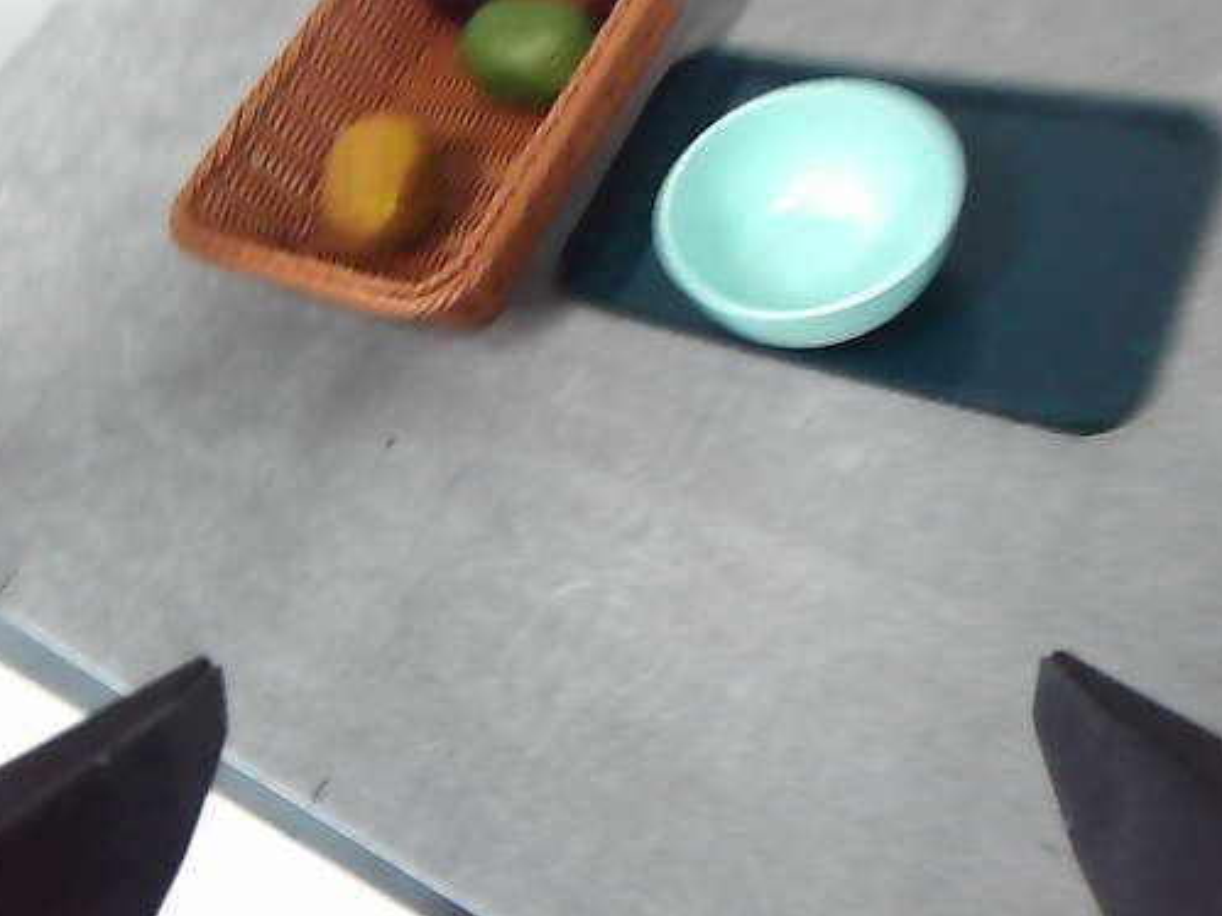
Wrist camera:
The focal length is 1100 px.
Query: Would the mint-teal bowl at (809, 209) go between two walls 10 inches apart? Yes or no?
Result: Yes
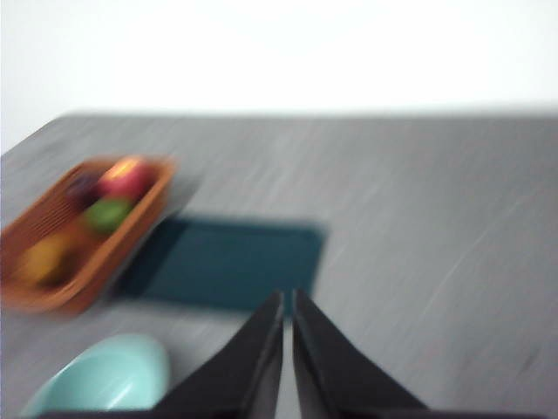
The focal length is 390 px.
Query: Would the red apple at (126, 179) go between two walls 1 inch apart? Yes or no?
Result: No
